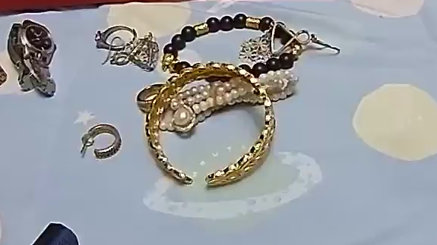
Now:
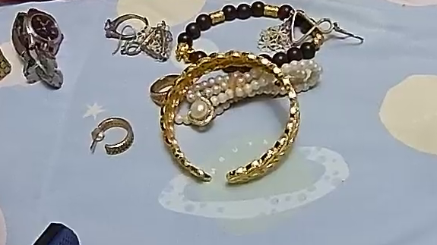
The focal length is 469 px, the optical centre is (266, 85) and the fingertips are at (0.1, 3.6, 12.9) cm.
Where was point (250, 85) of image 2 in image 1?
[230, 94]
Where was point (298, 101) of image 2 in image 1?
[273, 109]
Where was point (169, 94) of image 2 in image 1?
[154, 102]
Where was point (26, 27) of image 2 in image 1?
[21, 38]
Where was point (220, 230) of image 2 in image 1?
[200, 229]
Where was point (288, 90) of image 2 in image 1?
[264, 99]
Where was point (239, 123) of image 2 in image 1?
[219, 129]
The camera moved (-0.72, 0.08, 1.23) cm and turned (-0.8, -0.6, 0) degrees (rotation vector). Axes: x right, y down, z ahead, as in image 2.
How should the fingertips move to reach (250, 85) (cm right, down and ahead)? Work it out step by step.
Same point in image 1: (230, 94)
Lens distortion: small
With the camera's turn undone = (230, 94) rotated by (0.8, 0.6, 0) degrees = (235, 87)
Shift in x = 235 - 250 = -15 px
Pixels from centre = 235 - 266 = -31 px
Depth = (focal length * move right - pixels from centre * move ahead) / shift = (469 * (-0.72) - (-31) * 1.23) / (-15) = (-337.68 - (-38.13)) / (-15) = -299.55 / (-15) = 20.0 cm
Right of the camera = (x - centre x) * depth / focal length = (250 - 266) * 20.0 / 469 = -0.7 cm
Down from the camera = (y - centre y) * depth / focal length = (85 - 85) * 20.0 / 469 = 0.0 cm
From the fingertips = (right, down, depth) - fingertips = (-0.7, 0.0, 20.0) - (0.1, 3.6, 12.9) = (-0.8, -3.6, 7.1) cm
If I closed now, would that point be between the fingertips? no
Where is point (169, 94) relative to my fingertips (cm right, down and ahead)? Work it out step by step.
Same point in image 1: (154, 102)
Lens distortion: small
With the camera's turn undone = (154, 102) rotated by (0.8, 0.6, 0) degrees = (159, 95)
Shift in x = 159 - 169 = -10 px
Pixels from centre = 159 - 266 = -107 px
Depth = (focal length * move right - pixels from centre * move ahead) / shift = (469 * (-0.72) - (-107) * 1.23) / (-10) = (-337.68 - (-131.61)) / (-10) = -206.07 / (-10) = 20.6 cm
Right of the camera = (x - centre x) * depth / focal length = (169 - 266) * 20.6 / 469 = -4.3 cm
Down from the camera = (y - centre y) * depth / focal length = (94 - 85) * 20.6 / 469 = 0.4 cm
From the fingertips = (right, down, depth) - fingertips = (-4.3, 0.4, 20.6) - (0.1, 3.6, 12.9) = (-4.4, -3.2, 7.7) cm
If I closed now, would that point be between the fingertips? no
